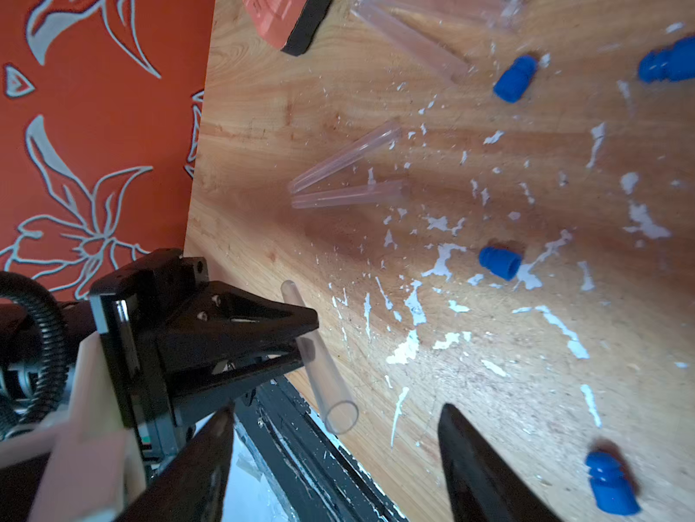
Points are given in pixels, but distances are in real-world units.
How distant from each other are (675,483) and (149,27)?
80.1cm

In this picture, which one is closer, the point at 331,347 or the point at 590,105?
the point at 590,105

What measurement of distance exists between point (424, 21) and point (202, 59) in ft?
1.790

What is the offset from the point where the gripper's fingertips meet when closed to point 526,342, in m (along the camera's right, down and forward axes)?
(0.109, -0.004, 0.082)

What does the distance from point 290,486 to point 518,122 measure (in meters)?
0.394

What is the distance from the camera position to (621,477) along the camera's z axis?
14.6 cm

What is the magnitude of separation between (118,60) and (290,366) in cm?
63.3

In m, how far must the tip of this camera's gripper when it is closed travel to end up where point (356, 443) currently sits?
0.203

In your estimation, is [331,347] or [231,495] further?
[231,495]

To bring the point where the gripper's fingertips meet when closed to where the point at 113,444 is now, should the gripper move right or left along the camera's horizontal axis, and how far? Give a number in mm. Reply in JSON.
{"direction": "left", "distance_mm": 71}

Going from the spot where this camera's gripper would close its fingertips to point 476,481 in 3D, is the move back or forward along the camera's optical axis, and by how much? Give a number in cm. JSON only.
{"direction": "back", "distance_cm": 2.6}

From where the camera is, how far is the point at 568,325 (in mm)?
164

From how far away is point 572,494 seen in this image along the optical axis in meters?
0.163

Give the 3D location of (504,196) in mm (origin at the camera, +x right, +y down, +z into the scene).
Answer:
(99, -38, 187)

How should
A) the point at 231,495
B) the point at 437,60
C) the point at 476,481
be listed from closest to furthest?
1. the point at 476,481
2. the point at 437,60
3. the point at 231,495

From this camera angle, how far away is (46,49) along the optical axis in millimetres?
437

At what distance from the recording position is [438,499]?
0.215 meters

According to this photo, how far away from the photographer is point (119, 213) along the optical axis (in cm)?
56.5

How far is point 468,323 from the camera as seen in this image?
202 millimetres

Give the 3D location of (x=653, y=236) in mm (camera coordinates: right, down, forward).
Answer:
(144, -11, 143)

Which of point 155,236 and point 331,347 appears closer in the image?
point 331,347

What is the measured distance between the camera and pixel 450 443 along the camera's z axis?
8.6 cm

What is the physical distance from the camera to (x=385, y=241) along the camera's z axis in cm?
25.1

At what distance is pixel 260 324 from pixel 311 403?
193mm

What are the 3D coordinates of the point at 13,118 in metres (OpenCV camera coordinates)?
(-0.525, -0.209, 0.434)

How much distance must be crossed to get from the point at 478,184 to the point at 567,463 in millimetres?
157

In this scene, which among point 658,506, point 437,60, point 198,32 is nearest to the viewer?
point 658,506
